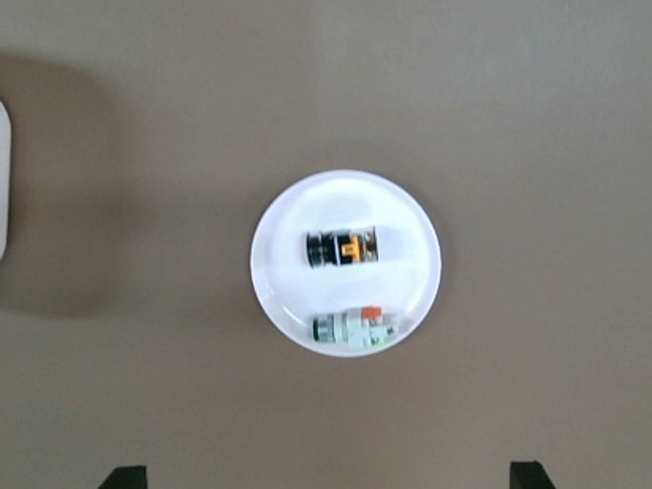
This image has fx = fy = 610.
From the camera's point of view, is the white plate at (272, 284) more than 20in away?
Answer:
yes
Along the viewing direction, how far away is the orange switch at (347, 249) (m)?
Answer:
0.572m
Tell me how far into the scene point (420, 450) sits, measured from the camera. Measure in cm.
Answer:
64.3cm
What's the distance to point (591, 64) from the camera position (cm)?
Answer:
54.8cm
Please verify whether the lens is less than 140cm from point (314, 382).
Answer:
yes
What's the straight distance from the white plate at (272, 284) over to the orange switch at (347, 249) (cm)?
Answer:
9.0cm
